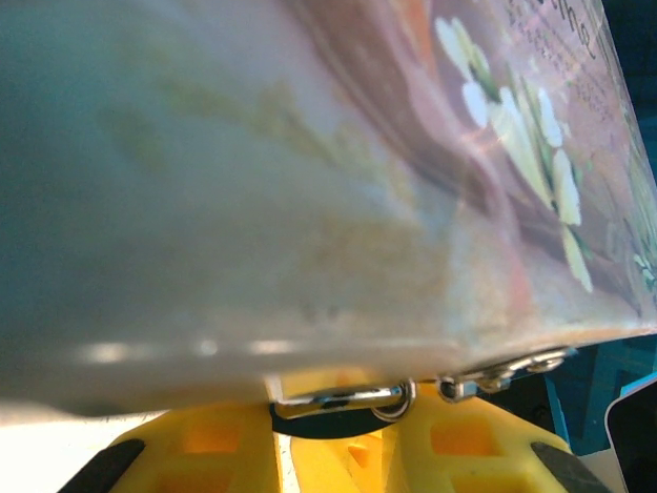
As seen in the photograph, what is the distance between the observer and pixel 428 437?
0.215 feet

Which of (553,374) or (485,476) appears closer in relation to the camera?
(485,476)

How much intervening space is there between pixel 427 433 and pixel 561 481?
2.0 centimetres

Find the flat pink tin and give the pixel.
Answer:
(308, 150)

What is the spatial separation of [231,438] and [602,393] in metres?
0.610

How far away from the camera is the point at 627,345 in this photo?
513 mm

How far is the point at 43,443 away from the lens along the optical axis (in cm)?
15.2

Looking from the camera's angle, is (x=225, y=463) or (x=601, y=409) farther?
(x=601, y=409)

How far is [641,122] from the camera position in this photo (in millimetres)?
529

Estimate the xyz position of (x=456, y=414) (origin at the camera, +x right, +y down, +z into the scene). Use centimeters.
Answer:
(2.2, 2.9, 7.1)

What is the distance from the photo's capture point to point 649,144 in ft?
1.713

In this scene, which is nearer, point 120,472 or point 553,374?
point 120,472

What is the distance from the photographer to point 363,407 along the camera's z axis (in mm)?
72

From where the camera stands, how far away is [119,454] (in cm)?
6.2

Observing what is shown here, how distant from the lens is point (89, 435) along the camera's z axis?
0.166 m

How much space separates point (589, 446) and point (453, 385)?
23.69 inches

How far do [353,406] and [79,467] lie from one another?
151 mm

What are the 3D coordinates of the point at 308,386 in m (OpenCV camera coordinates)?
(-0.003, 0.021, 0.061)
